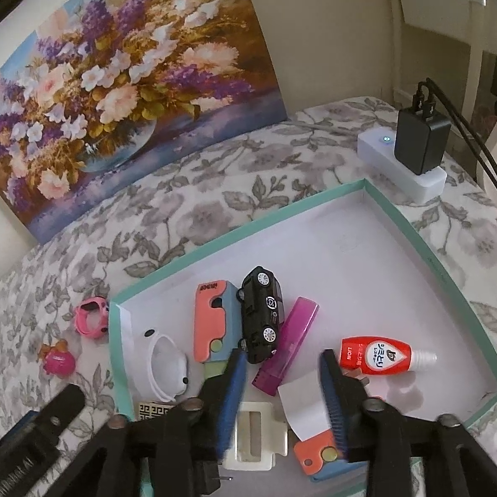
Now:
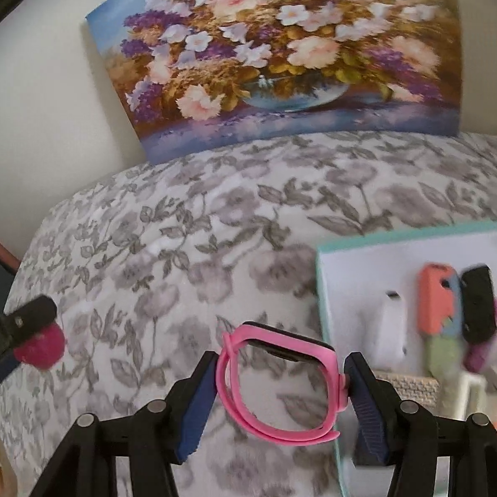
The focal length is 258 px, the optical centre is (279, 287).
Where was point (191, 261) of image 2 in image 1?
[60, 330]
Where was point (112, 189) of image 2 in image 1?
[20, 274]
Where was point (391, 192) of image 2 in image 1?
[192, 215]
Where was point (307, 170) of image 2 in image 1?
[130, 220]
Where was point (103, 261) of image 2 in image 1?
[19, 341]
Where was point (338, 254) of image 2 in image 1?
[130, 301]
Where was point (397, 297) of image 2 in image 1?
[152, 334]
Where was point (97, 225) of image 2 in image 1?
[13, 310]
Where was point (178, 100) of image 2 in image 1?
[38, 187]
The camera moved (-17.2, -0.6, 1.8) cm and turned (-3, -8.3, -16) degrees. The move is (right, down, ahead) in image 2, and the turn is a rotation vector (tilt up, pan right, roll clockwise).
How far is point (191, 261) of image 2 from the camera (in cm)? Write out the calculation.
Same point in image 1: (60, 330)
Lens distortion: too large to triangulate
Depth by eye ≈ 29.6 cm
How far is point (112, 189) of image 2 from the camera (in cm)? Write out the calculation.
Same point in image 1: (20, 274)
Lens distortion: too large to triangulate
Depth by eye ≈ 44.9 cm
